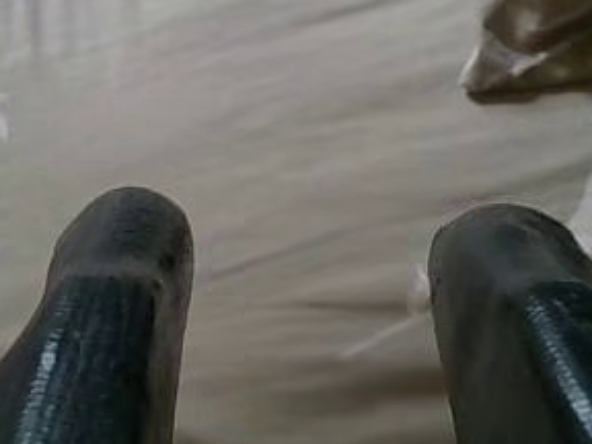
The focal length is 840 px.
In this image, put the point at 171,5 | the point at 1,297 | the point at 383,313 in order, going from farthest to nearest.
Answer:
the point at 171,5, the point at 1,297, the point at 383,313

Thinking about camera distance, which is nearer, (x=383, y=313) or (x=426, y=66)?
(x=383, y=313)

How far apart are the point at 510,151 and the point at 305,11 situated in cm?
13.6

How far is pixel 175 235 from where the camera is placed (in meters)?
0.092

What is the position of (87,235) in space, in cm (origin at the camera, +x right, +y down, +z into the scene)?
(-2.2, 0.1, 8.6)

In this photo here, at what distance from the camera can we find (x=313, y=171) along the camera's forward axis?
385 mm

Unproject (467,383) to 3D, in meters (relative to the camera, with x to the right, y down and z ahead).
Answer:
(0.018, 0.017, 0.091)

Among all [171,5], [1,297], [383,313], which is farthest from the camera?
[171,5]

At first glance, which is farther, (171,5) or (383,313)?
(171,5)

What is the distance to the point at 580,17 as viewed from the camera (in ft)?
1.206

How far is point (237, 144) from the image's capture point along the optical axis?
39.9cm

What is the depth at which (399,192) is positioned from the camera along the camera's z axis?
372 millimetres

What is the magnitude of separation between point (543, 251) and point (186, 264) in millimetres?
39

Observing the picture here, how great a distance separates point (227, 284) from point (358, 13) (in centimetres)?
16.2

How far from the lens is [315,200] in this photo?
377mm

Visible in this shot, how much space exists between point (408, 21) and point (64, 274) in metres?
0.369

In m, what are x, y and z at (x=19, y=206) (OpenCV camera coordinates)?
(-0.137, -0.008, 0.401)

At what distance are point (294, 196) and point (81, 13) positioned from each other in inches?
7.11

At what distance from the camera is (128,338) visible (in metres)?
0.066

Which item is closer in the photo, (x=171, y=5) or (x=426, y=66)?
(x=426, y=66)

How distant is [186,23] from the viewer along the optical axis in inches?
17.47

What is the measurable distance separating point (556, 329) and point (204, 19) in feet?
1.302

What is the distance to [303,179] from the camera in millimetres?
383
